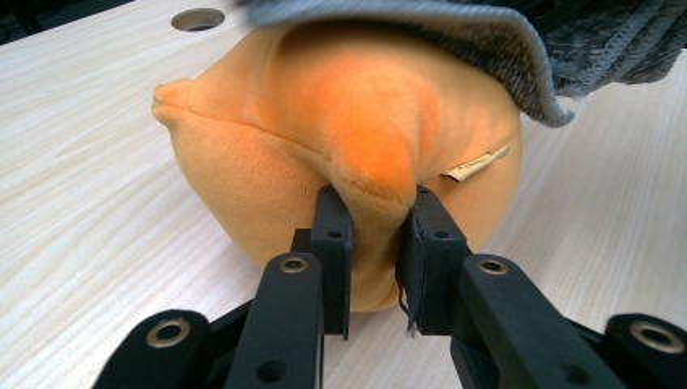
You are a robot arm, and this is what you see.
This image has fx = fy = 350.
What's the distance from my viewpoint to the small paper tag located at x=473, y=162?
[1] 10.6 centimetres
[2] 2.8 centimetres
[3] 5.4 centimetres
[1]
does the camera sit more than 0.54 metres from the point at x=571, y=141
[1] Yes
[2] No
[2]
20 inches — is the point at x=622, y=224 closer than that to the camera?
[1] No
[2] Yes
[2]
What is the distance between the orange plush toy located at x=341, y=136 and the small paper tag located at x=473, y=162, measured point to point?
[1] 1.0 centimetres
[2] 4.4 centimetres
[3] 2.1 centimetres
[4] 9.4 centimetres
[2]
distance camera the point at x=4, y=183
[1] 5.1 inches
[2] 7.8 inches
[2]
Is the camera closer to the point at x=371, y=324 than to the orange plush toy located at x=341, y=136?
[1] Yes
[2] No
[2]
